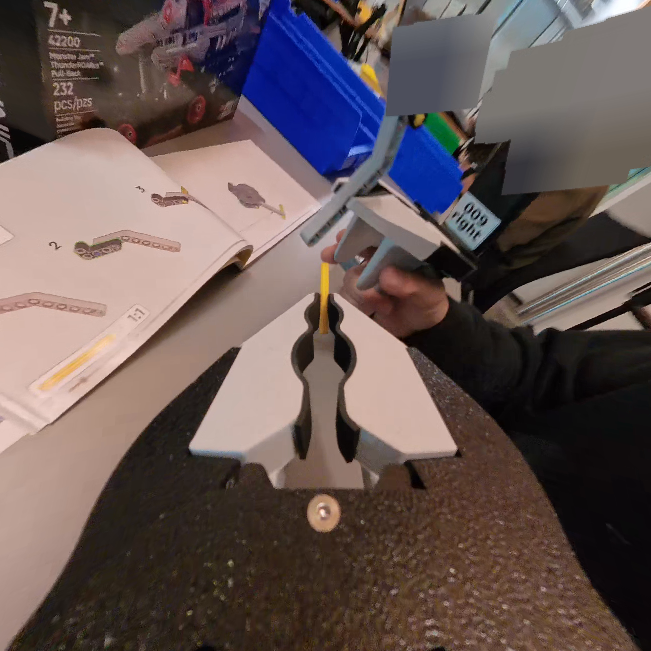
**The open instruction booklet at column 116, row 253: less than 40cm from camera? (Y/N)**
Y.

